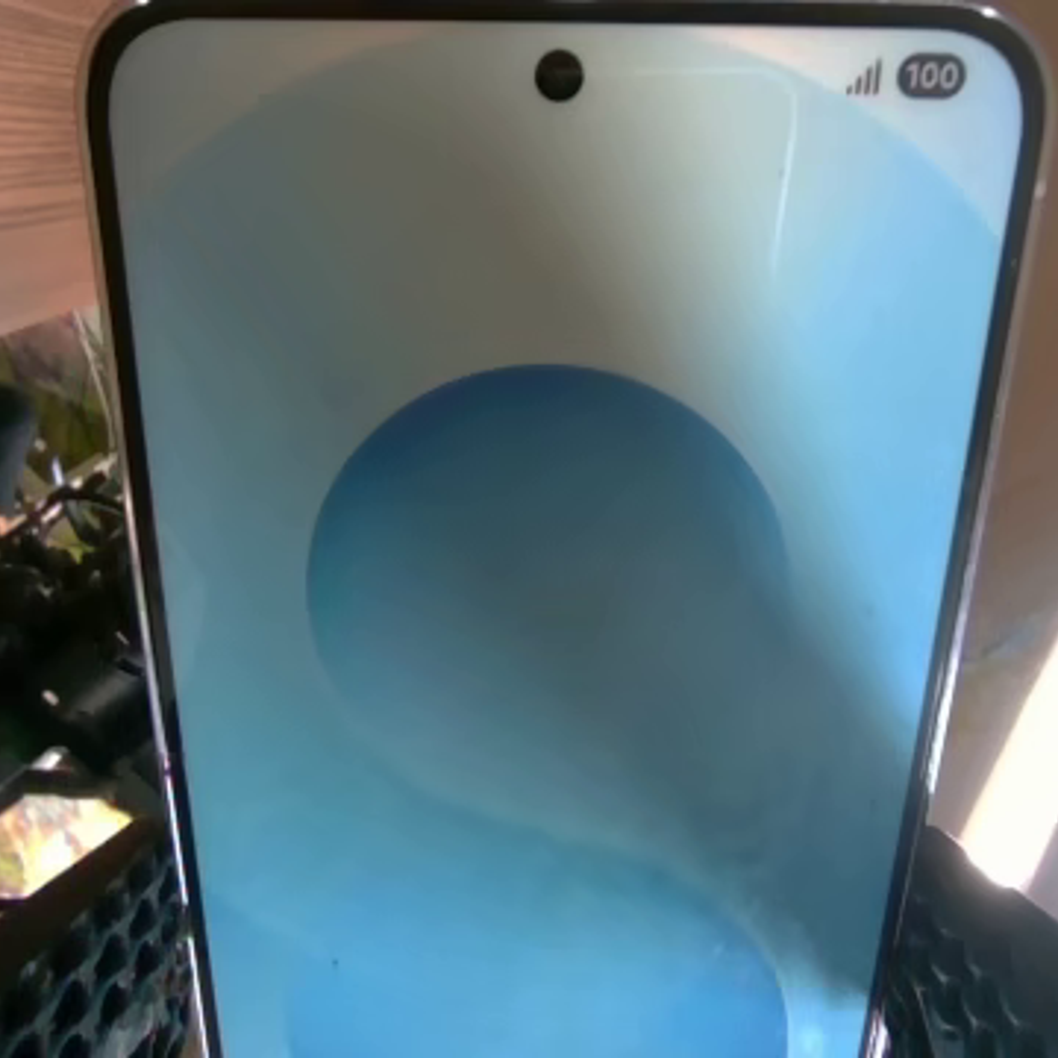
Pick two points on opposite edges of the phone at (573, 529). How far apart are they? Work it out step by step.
Real size ≈ 6.9 cm
Edge pixels: (133, 529), (974, 529)
Size in pixels = 974 - 133 = 841 px
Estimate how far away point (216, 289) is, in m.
0.071
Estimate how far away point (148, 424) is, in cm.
7.5
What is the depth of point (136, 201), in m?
0.069
